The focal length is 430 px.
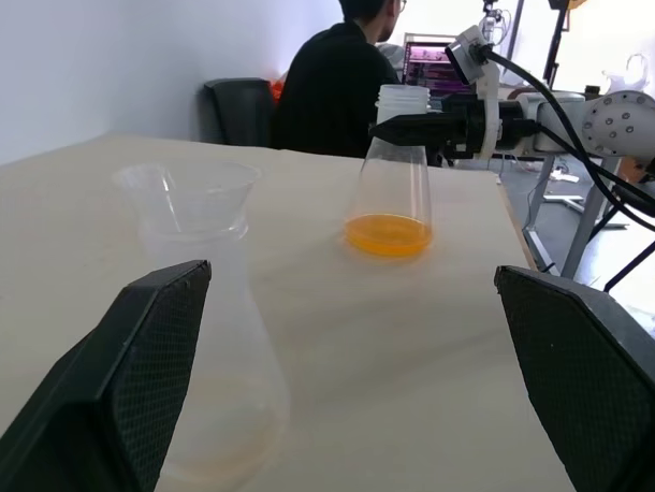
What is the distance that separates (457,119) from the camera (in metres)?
0.353

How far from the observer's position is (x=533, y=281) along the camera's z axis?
0.284 feet

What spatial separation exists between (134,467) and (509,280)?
83 mm

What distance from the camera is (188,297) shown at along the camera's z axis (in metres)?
0.086

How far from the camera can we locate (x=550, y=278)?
0.086 metres

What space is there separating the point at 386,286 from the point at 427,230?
0.083 m

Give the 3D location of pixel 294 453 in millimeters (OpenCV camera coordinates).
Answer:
(-17, 106, 213)

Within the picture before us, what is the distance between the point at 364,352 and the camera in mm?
283

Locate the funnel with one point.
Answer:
[185, 191]

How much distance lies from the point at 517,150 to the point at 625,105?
0.281 feet

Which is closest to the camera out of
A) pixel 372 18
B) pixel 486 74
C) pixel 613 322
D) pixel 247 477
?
pixel 613 322

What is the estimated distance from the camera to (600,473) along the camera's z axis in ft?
0.211

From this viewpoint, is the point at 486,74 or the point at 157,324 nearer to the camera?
the point at 157,324

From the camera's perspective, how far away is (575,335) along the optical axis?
0.233 feet

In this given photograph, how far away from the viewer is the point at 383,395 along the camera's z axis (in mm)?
250

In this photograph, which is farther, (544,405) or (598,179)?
(598,179)

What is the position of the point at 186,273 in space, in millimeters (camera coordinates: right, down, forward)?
(-29, 6, 86)

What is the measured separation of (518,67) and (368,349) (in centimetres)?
26.7
